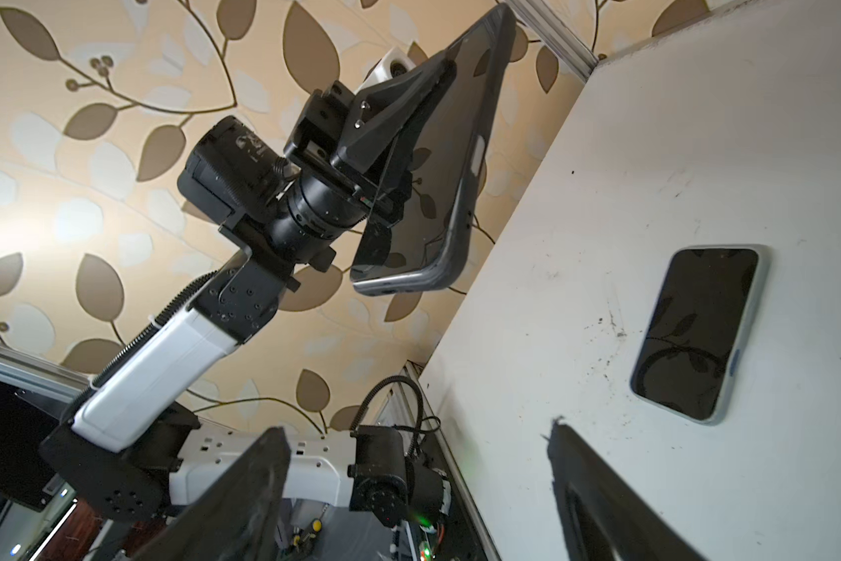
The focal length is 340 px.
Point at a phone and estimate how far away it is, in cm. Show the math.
Location: (690, 356)
Edge pixels: (672, 411), (724, 245)
Size in the image = √((724 − 672)² + (411 − 245)²) = 174 px
Actual size ≈ 15.1 cm
Distance = focal length × actual size ÷ size in the image = 340 × 15.1 ÷ 174 = 29.5 cm
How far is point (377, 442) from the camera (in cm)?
42.7
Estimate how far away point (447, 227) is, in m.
0.124
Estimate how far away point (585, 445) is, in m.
0.083
